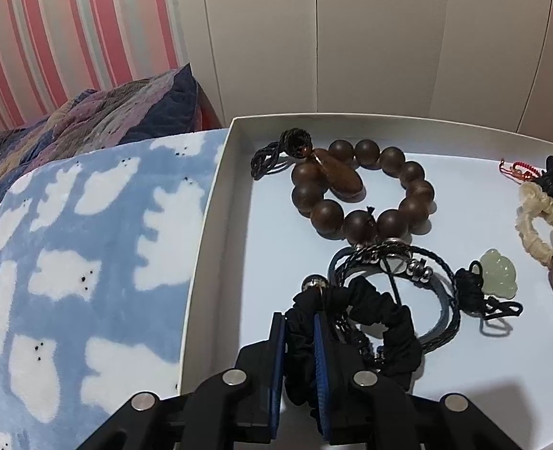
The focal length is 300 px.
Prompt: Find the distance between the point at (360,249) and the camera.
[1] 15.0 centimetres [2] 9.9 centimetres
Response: [1] 15.0 centimetres

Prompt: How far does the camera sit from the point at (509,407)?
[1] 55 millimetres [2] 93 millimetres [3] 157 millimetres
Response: [2] 93 millimetres

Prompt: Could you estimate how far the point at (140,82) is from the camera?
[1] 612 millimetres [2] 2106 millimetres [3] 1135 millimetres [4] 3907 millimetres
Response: [3] 1135 millimetres

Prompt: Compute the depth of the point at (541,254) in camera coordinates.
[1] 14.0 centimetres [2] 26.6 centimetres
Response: [1] 14.0 centimetres

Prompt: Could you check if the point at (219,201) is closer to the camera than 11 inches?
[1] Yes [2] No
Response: [1] Yes

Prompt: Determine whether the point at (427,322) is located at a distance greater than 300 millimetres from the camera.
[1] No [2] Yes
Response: [1] No

